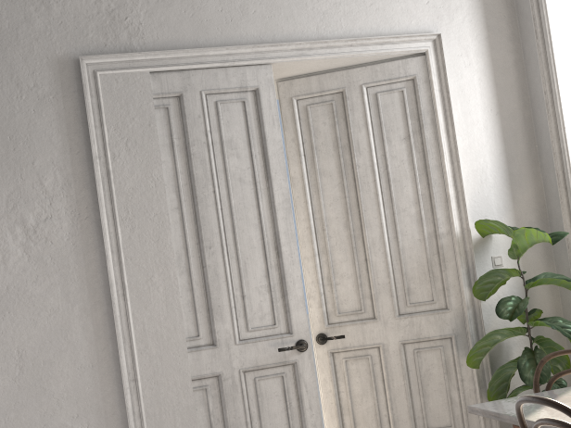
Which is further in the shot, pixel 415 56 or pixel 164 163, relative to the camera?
pixel 415 56

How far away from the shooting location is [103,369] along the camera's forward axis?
16.1ft

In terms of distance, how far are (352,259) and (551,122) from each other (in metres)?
1.60

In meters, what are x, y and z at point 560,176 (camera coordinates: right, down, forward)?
(1.81, -0.25, 5.42)

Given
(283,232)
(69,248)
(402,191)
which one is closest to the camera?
(69,248)

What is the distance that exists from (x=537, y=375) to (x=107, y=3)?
11.2ft

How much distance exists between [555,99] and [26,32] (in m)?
3.38

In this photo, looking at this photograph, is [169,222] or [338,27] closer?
[169,222]

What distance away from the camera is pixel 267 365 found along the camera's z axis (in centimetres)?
514

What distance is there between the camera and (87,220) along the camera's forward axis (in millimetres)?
5000

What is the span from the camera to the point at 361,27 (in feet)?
18.2

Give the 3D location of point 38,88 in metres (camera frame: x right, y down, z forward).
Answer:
(-1.49, -0.75, 5.04)

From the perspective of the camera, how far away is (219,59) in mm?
5297

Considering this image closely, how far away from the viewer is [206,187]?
520 centimetres

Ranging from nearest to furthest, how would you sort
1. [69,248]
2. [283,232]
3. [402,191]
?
[69,248] → [283,232] → [402,191]

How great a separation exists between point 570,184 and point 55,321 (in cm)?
337

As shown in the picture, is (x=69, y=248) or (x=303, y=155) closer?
(x=69, y=248)

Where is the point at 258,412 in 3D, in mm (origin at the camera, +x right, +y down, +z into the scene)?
(-173, 1251, 5112)

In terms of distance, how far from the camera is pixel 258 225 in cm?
527

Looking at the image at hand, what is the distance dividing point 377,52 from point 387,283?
1.55 metres

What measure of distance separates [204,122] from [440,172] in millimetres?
1617

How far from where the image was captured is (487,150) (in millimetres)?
5630

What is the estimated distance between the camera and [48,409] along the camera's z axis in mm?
4812
